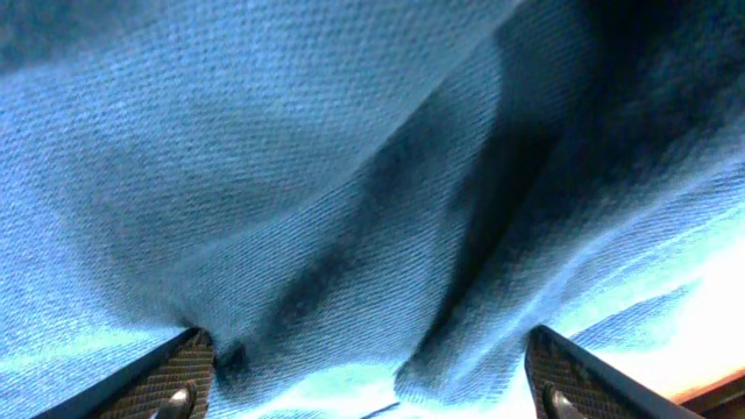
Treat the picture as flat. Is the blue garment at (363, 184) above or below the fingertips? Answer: Above.
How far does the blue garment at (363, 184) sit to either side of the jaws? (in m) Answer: Left: 0.001m.
